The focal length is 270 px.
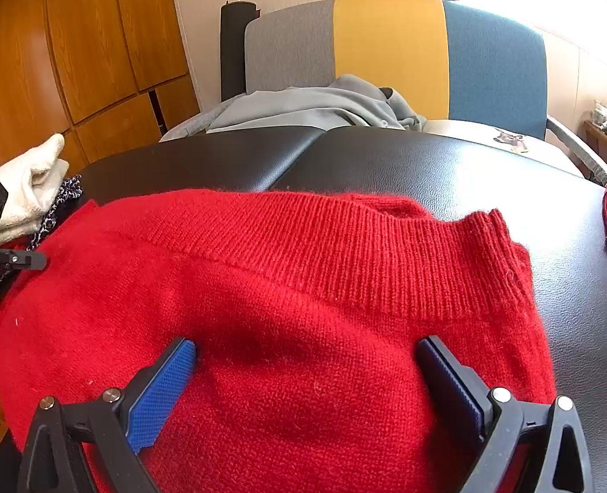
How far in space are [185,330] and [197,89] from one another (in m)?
1.596

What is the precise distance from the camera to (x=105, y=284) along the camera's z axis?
12.6cm

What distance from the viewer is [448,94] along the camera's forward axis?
65.0 centimetres

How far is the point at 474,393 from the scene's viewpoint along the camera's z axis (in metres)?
0.061

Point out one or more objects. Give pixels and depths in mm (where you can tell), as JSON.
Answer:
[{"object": "chair", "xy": [389, 50], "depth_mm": 650}, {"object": "grey garment", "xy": [311, 106], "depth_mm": 653}, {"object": "black padded table", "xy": [485, 171], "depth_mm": 253}, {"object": "cream sweater", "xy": [28, 189]}, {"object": "red sweater", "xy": [293, 310], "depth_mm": 102}]

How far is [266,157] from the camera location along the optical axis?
33.5 cm

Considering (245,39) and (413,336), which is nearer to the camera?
(413,336)

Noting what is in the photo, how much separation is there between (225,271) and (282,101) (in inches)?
28.76

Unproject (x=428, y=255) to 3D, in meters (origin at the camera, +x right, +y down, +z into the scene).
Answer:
(0.061, 0.004, 0.120)

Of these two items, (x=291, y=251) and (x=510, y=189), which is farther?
(x=510, y=189)

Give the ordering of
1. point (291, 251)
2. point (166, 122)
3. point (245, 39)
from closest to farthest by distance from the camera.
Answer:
point (291, 251)
point (245, 39)
point (166, 122)

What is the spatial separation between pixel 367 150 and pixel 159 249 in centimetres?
26.9

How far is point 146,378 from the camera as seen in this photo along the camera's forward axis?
71mm

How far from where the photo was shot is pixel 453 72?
1.985 ft

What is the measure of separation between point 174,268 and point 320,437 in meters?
0.105

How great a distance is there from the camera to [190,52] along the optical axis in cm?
110.1

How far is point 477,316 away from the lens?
0.096 meters

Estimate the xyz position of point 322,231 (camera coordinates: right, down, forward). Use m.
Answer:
(0.010, -0.007, 0.135)
